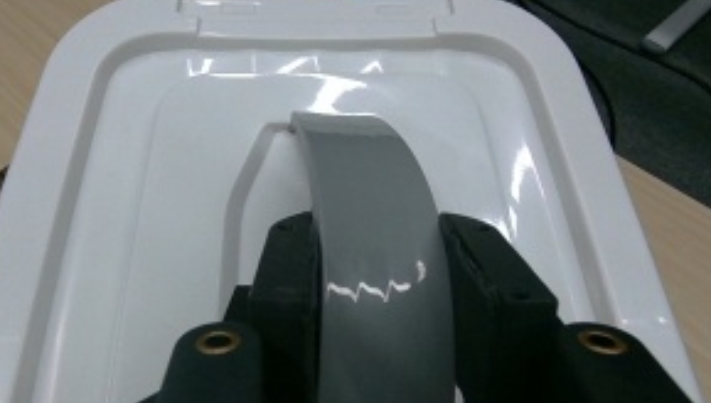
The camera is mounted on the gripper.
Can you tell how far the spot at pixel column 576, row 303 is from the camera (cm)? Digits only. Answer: 12.6
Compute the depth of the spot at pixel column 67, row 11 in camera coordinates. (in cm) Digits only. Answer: 48.4
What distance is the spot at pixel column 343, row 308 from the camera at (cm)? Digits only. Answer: 7.9
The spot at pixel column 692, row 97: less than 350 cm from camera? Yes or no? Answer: Yes
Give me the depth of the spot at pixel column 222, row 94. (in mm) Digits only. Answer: 167
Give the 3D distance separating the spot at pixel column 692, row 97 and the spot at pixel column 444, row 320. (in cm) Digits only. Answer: 164.2
